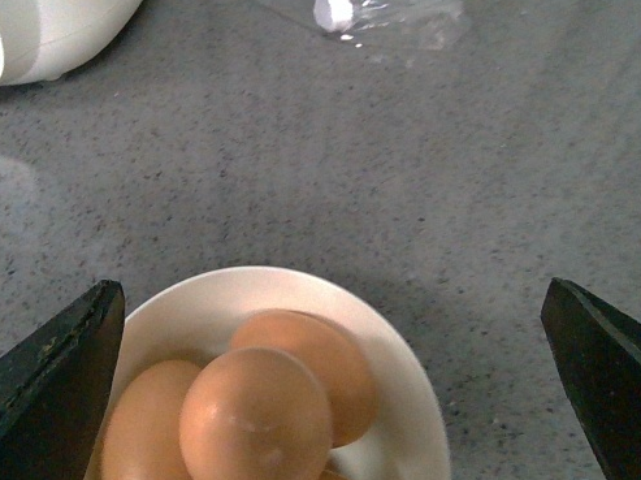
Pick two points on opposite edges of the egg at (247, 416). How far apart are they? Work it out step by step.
True size: about 3.9 cm
Edge pixels: (181, 416), (329, 416)
Size in pixels = 329 - 181 = 148 px
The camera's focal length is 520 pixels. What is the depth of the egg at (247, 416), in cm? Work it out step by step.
Depth = focal length * true size / size in pixels = 520 * 3.9 / 148 = 13.7 cm
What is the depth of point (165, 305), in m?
0.185
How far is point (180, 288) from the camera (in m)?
0.186
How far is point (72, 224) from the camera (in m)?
0.259
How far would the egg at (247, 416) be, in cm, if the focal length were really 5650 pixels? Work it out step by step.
Depth = focal length * true size / size in pixels = 5650 * 3.9 / 148 = 148.9 cm
